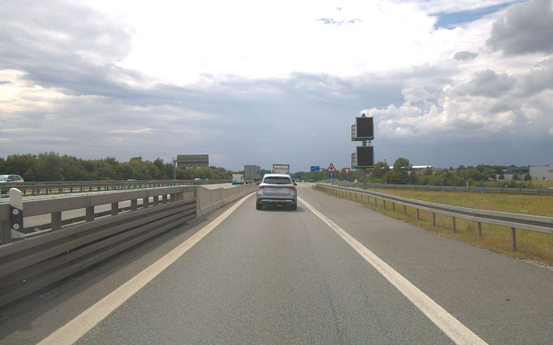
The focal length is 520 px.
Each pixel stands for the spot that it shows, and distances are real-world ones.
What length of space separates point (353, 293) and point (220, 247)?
16.1ft

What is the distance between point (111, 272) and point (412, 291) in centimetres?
462

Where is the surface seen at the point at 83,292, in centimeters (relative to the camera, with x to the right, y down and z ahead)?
(-249, 148, 677)

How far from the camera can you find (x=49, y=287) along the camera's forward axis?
702 cm

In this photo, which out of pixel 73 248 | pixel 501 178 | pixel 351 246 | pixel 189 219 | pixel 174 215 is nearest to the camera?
pixel 73 248

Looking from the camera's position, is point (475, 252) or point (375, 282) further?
point (475, 252)

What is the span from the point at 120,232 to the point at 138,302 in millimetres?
5344

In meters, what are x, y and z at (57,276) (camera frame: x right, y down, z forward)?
(-2.90, 1.31, 6.96)

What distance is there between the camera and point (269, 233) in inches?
543

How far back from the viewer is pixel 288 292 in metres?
6.84

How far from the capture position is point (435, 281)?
756 centimetres

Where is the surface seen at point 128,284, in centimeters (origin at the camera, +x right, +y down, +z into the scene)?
(-210, 151, 741)

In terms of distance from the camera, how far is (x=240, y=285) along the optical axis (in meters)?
7.33

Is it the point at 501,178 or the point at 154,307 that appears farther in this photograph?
the point at 501,178

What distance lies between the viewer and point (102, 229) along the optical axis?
8.93m

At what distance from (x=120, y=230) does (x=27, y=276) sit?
11.2 ft

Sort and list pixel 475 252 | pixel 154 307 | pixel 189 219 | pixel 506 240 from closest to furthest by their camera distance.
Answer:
pixel 154 307, pixel 475 252, pixel 506 240, pixel 189 219

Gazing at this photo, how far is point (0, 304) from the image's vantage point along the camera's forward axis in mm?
5722

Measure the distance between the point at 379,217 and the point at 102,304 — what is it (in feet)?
50.0

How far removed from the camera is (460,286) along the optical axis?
7.15 meters

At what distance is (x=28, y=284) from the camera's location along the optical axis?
20.7ft

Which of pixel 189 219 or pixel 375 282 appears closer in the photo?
pixel 375 282

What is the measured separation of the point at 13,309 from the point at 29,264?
0.53m
